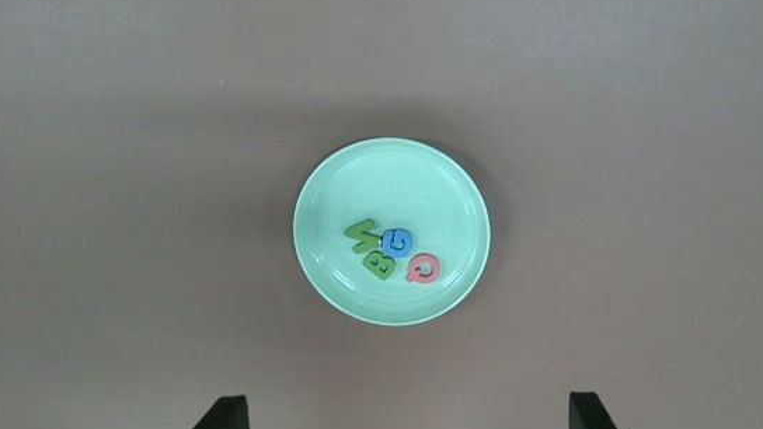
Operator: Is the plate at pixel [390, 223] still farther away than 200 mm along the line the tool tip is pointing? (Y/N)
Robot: Y
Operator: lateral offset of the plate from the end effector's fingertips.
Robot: The off-center distance of the plate from the gripper centerline is 42 mm to the left.
